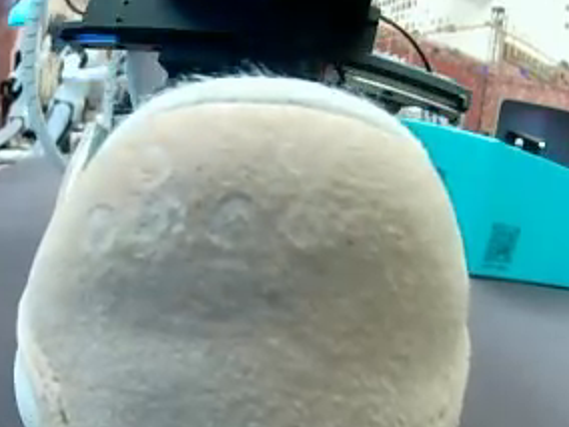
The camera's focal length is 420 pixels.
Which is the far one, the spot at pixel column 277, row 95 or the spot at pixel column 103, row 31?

the spot at pixel column 103, row 31

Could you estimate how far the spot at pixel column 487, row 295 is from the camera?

about 366 millimeters

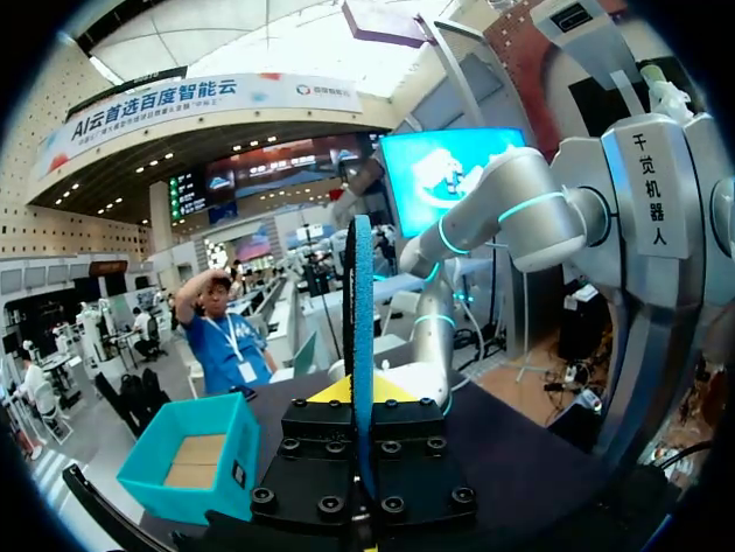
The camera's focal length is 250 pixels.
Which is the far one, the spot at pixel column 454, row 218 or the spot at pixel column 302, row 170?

the spot at pixel column 302, row 170

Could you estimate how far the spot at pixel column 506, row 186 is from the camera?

about 292 millimeters

